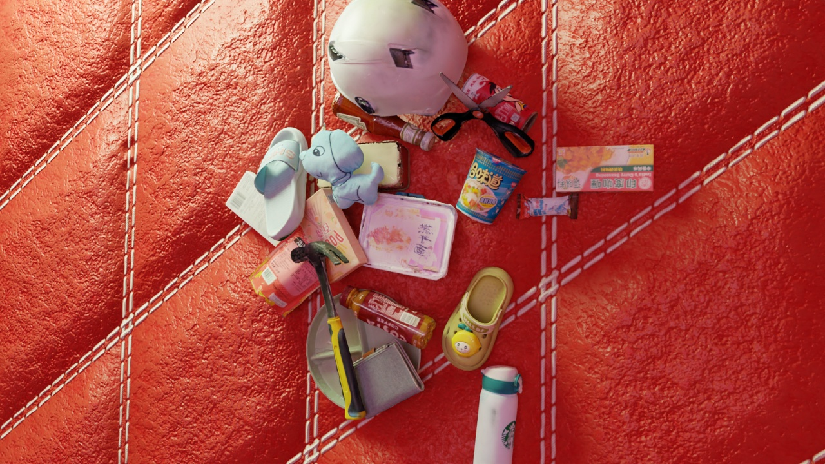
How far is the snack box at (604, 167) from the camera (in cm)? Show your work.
Opposite edges: (556, 168), (653, 167)
Real size ≈ 16.3 cm
Apparent size = sqrt((653 - 556)^2 + (168 - 167)^2) = 97 px
Focal length ≈ 590 px
Depth = focal length * real size / apparent size = 590 * 16.3 / 97 = 99.1 cm
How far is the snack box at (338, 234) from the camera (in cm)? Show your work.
Opposite edges: (308, 198), (350, 273)
Real size ≈ 15.7 cm
Apparent size = sqrt((350 - 308)^2 + (273 - 198)^2) = 86 px
Depth = focal length * real size / apparent size = 590 * 15.7 / 86 = 107.7 cm
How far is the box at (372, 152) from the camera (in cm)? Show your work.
Opposite edges: (317, 182), (409, 182)
Real size ≈ 17.0 cm
Apparent size = 409 - 317 = 92 px
Depth = focal length * real size / apparent size = 590 * 17.0 / 92 = 109.0 cm
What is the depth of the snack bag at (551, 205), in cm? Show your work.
Opposite edges: (516, 205), (578, 205)
Real size ≈ 10.6 cm
Apparent size = 578 - 516 = 62 px
Depth = focal length * real size / apparent size = 590 * 10.6 / 62 = 100.9 cm
